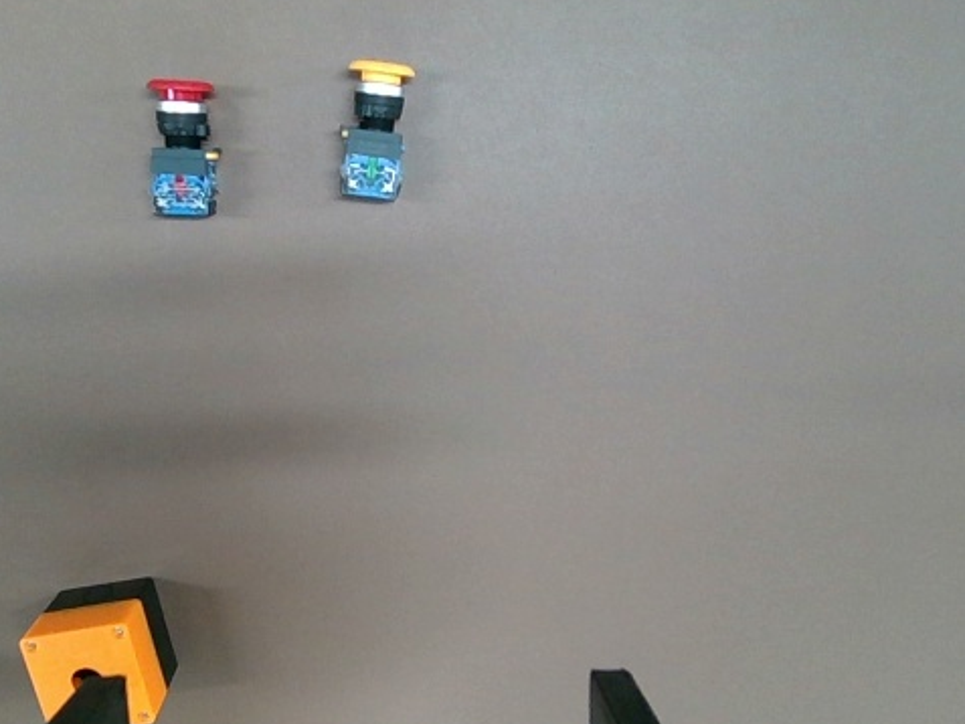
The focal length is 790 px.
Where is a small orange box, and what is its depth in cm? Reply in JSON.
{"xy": [71, 646], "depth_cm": 50.3}
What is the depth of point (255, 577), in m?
0.563
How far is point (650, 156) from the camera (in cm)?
49.3
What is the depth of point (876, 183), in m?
0.501
